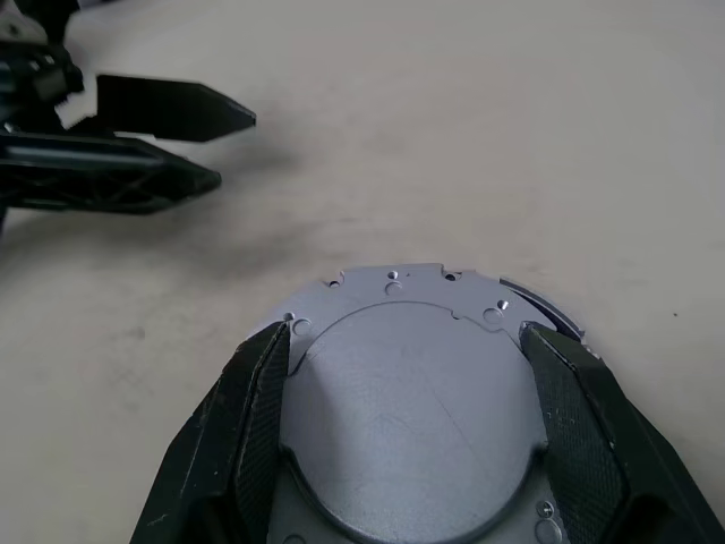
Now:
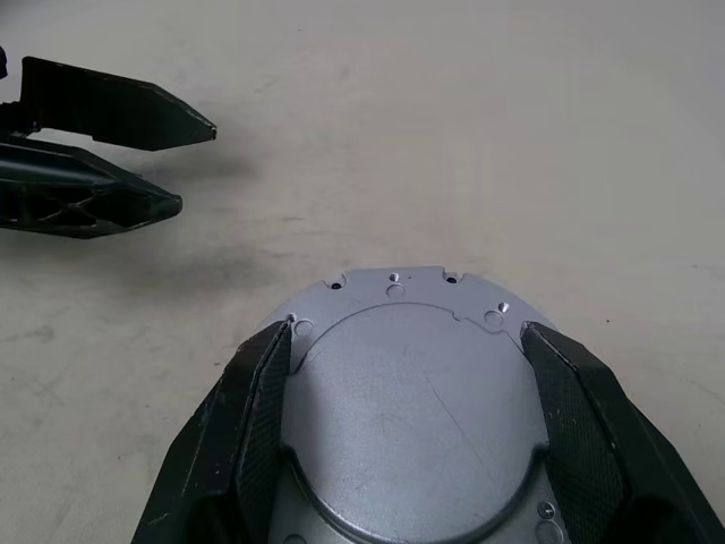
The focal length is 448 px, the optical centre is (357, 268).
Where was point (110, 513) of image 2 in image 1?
hidden
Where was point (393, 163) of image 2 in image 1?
[434, 149]
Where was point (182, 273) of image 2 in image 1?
[238, 259]
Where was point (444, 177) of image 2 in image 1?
[483, 159]
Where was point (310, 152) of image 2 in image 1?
[355, 143]
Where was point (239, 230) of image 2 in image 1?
[288, 219]
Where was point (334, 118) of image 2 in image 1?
[379, 109]
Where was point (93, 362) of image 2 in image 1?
[162, 335]
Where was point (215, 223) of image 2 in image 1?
[267, 214]
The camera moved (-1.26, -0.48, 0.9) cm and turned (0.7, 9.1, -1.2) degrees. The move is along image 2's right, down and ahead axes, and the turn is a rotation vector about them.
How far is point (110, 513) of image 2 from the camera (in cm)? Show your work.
Same point in image 1: hidden, so can't triangulate
Depth ≈ 10.7 cm
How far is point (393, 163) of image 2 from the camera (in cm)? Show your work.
Same point in image 1: (434, 149)
Lens distortion: small
With the camera's turn undone = (434, 149) rotated by (-0.7, -9.1, 1.2) degrees = (364, 157)
Disparity in x = 364 − 393 = -29 px
Pixels from centre = 364 − 357 = 7 px
Depth = (focal length × move right − pixels from centre × move ahead) ÷ disparity = (448 × (-1.26) − 7 × 0.9) ÷ (-29) = (-564.48 − 6.3) ÷ (-29) = -570.78 ÷ (-29) = 19.7 cm
